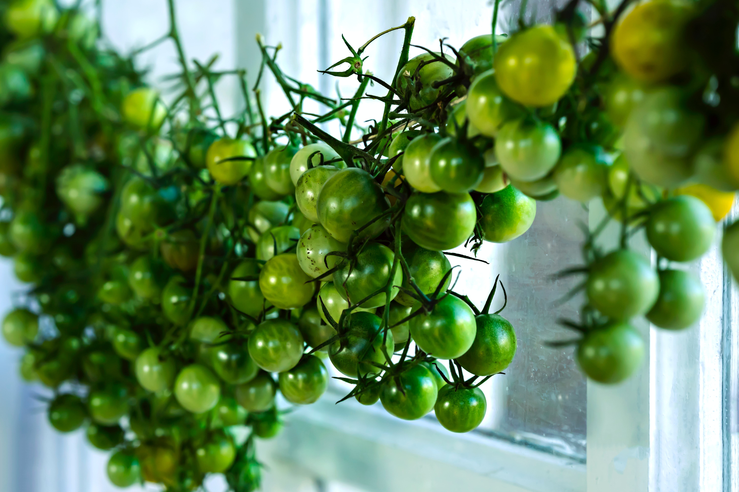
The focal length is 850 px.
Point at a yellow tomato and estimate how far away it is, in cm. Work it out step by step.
Location: (535, 66)
Opposite edges: (499, 87), (571, 45)
Span in pixels = sqrt((571 - 499)^2 + (87 - 45)^2) = 83 px
True span ≈ 2.7 cm
Depth = focal length * true span / span in pixels = 850 * 2.7 / 83 = 27.7 cm
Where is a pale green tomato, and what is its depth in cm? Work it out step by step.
Location: (315, 160)
Opposite edges: (289, 167), (335, 151)
Span in pixels = sqrt((335 - 289)^2 + (167 - 151)^2) = 49 px
True span ≈ 2.3 cm
Depth = focal length * true span / span in pixels = 850 * 2.3 / 49 = 39.9 cm
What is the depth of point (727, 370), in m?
0.43
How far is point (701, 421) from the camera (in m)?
0.43
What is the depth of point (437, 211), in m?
0.33
